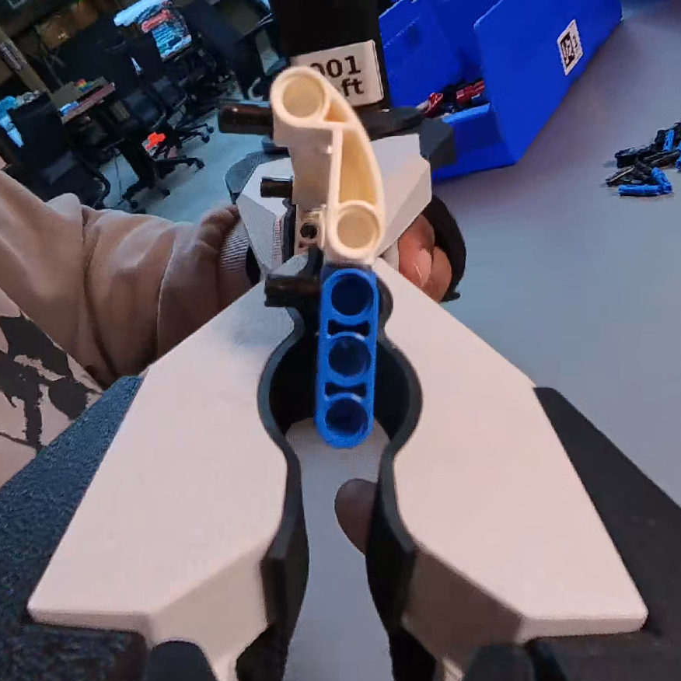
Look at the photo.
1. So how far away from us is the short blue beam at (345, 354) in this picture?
Roughly 9.5 cm from the viewpoint.
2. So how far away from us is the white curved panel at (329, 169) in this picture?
Roughly 11.5 cm from the viewpoint.
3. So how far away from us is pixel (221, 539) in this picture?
Roughly 7.2 cm from the viewpoint.
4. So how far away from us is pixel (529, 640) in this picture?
Roughly 6.3 cm from the viewpoint.
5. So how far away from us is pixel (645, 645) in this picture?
Roughly 6.2 cm from the viewpoint.
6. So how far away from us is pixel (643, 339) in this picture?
Roughly 25.7 cm from the viewpoint.
